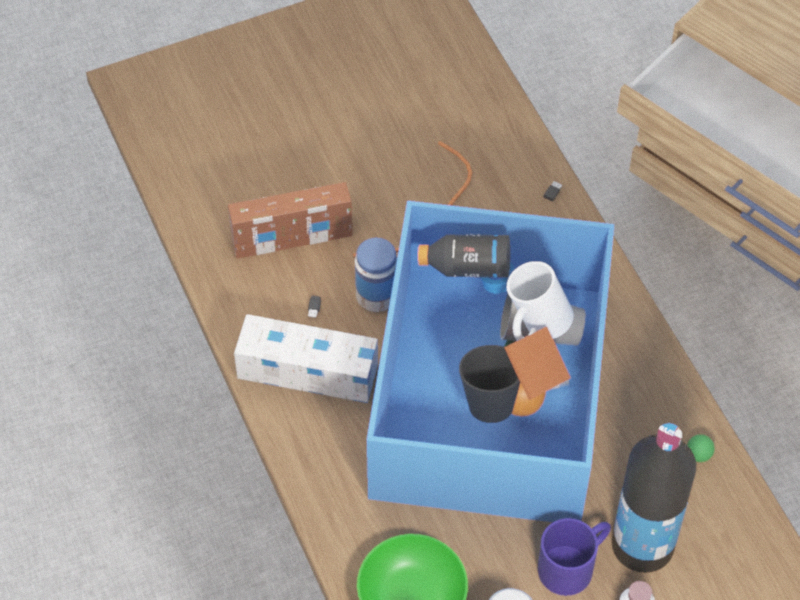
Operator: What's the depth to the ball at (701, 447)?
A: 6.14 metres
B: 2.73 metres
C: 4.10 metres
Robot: B
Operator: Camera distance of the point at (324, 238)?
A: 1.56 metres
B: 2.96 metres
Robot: B
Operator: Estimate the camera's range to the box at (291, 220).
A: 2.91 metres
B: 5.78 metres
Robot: A
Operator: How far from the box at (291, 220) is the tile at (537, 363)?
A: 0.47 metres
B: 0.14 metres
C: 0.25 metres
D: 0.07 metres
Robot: A
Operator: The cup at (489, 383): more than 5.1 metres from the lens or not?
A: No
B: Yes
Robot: A
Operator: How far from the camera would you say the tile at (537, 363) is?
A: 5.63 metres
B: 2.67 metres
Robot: B
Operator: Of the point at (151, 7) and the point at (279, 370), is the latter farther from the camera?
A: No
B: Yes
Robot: A
